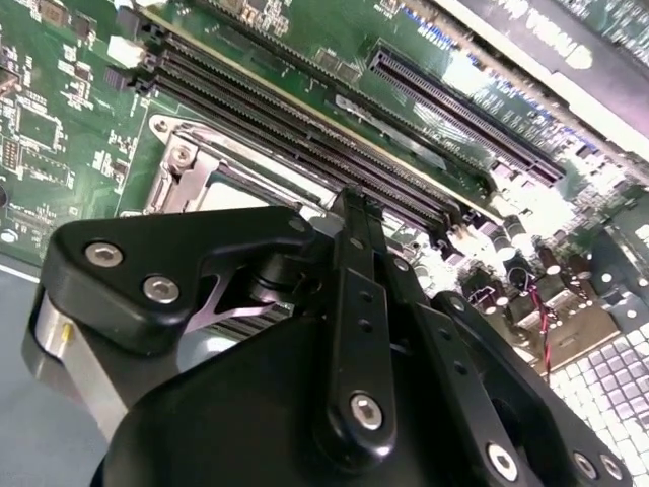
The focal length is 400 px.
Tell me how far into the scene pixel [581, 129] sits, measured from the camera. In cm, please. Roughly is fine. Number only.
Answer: 8
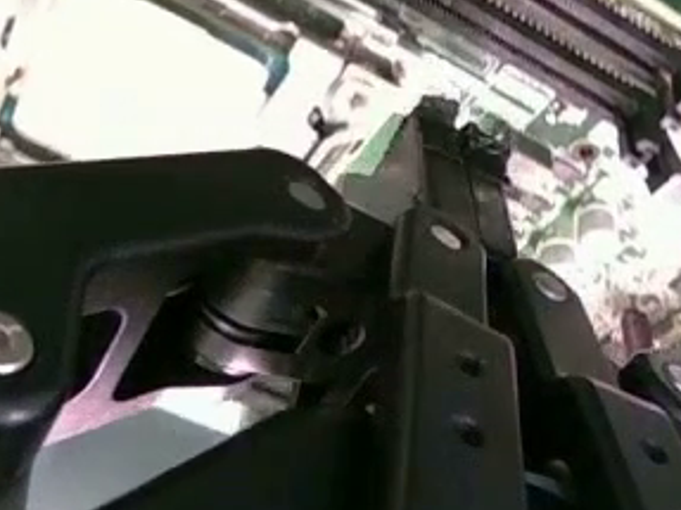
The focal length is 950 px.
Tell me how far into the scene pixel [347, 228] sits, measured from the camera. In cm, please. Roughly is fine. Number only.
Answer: 11
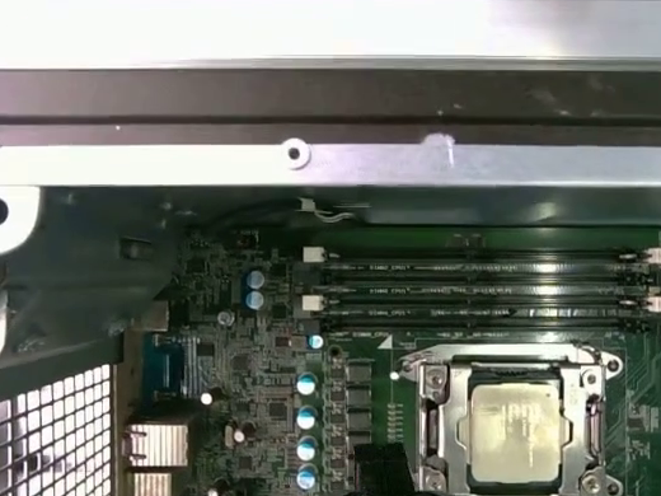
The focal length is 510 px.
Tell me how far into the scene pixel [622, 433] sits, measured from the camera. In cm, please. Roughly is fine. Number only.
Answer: 22
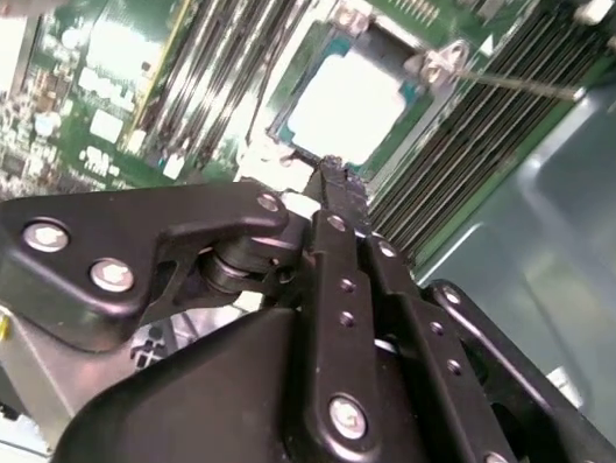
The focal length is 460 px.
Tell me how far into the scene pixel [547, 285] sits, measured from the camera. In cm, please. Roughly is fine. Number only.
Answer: 19
